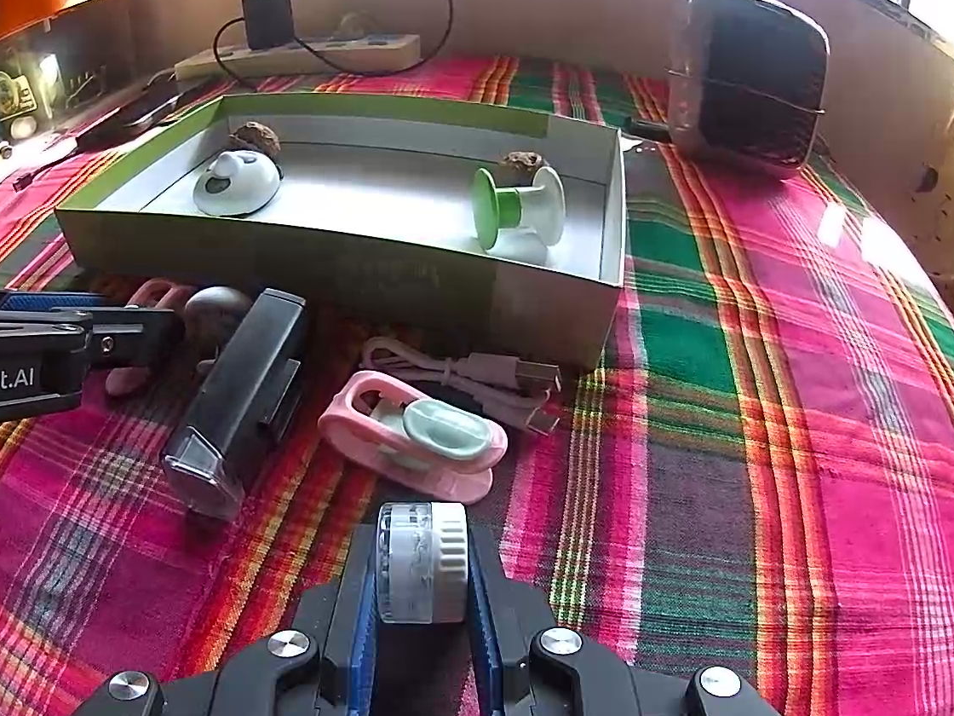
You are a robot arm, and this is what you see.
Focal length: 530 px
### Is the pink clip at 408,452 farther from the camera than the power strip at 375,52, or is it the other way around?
The power strip

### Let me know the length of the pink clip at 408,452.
~1.8 inches

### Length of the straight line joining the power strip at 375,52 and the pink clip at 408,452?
~17.0 inches

